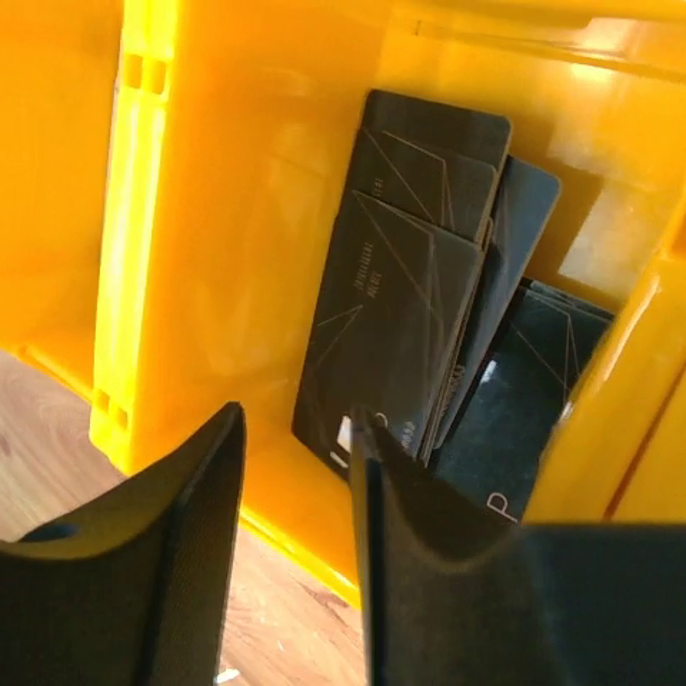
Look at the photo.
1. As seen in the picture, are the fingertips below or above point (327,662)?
above
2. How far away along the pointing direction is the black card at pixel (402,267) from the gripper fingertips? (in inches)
2.0 inches
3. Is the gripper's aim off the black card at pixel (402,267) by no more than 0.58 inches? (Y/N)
N
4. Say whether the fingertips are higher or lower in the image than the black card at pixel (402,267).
lower
